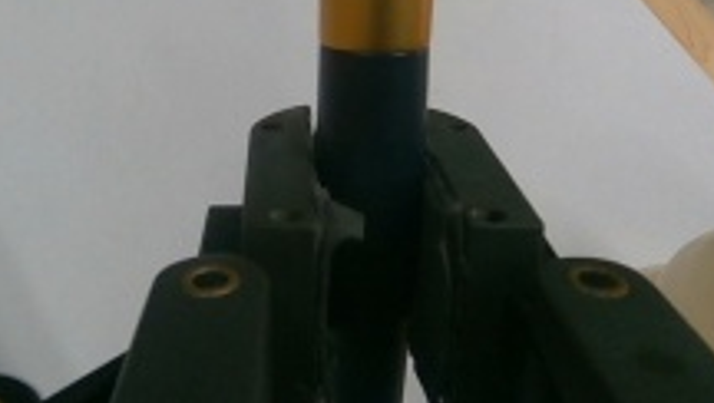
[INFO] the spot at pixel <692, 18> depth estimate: 45.3cm
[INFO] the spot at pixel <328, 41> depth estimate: 8.5cm
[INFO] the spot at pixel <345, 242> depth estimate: 9.0cm
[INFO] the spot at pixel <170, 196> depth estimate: 20.9cm
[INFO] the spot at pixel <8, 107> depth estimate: 19.8cm
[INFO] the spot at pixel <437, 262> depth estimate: 8.4cm
